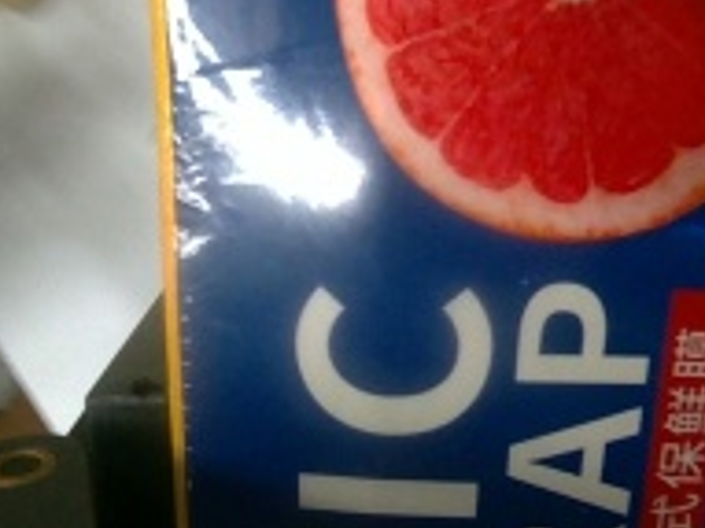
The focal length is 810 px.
Prompt: please estimate depth for the point at (68,112)
Answer in inches.
Response: Approximately 12.4 inches

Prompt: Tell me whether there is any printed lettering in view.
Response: Yes, there is large white lettering as well as some Chinese characters.

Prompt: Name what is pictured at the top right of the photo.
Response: It is a printed picture of a cut red grapefruit.

Prompt: How far away from the viewer does the point at (53,367) sit, in inches?
Response: Approximately 11.7 inches

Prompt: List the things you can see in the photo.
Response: A shiny blue package with a grapefruit picture and lettering, a dark object at the lower left, and a pale grey surface behind them.

Prompt: Quick one: the point at (348,156) or the point at (112,323), which is farther out from the camera?
Response: The point at (112,323)

Prompt: Check: the box located at (551,304) nearer than 5 inches to camera? Reply YES or NO.
Response: YES

